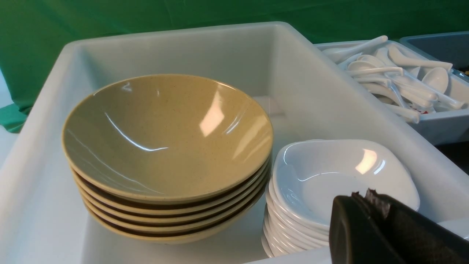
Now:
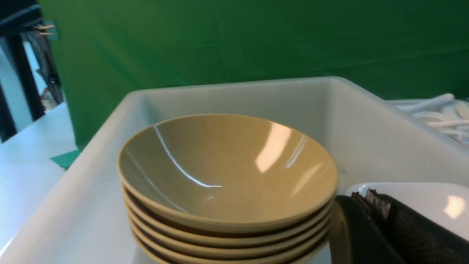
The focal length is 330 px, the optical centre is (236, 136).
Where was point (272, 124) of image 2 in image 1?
[217, 84]
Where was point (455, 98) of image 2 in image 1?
[389, 39]
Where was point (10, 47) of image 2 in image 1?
out of view
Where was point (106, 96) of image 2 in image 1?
[39, 47]
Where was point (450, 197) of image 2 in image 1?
[365, 150]
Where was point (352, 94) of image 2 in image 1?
[294, 44]
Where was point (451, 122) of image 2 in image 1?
[380, 69]
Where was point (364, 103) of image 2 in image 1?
[304, 54]
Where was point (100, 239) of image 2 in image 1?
[55, 211]
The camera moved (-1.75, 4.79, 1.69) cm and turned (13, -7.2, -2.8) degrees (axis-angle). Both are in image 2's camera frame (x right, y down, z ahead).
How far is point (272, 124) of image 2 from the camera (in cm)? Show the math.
Same point in image 1: (217, 84)
Lens distortion: small
Without the rotation = (217, 84) rotated by (-13, 7.2, 2.8) degrees = (259, 160)
Disparity in y = 160 - 124 = 36 px
Pixels from centre = 160 - 136 = 24 px
Depth = (focal length · move down - pixels from centre · move ahead) / disparity = (330 · 4.79 - 24 · 1.69) / 36 = (1580.7 - 40.56) / 36 = 1540.14 / 36 = 42.8 cm
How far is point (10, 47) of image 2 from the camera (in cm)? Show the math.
Same point in image 1: out of view, so can't triangulate
Depth ≈ 101.6 cm
